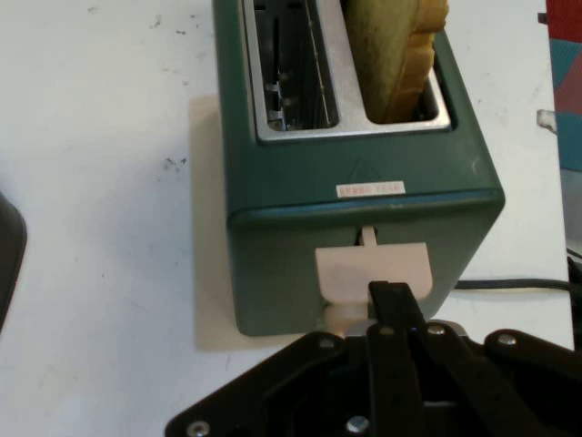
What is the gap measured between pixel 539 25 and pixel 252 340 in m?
0.401

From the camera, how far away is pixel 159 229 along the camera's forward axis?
40.5 cm

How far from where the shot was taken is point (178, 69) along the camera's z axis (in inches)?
19.09

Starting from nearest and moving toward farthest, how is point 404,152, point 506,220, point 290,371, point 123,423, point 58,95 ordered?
point 290,371, point 404,152, point 123,423, point 506,220, point 58,95

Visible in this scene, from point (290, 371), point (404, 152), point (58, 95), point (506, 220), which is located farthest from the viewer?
point (58, 95)

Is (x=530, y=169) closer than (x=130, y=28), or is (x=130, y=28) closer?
(x=530, y=169)

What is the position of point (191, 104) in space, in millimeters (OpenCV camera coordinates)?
(-85, -96, 466)

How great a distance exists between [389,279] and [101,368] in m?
0.216

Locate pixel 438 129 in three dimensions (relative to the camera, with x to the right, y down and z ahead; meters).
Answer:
(0.069, -0.041, 0.260)

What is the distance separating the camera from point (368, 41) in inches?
12.19

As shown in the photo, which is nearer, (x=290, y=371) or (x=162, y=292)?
(x=290, y=371)

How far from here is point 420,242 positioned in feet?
0.866

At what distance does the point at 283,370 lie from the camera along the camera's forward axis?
124mm

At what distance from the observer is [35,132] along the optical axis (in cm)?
44.8

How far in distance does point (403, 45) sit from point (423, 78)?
0.063 ft

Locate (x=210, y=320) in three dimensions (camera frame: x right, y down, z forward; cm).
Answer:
(-5.5, 6.9, 37.1)

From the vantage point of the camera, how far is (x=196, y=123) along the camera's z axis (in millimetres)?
456

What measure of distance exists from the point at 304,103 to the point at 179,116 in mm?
144

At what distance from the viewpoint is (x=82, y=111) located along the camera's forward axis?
18.08 inches

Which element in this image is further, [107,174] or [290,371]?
[107,174]

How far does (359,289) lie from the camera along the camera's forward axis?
22.8 cm

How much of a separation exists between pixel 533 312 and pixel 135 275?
0.903ft

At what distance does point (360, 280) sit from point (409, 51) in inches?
4.40
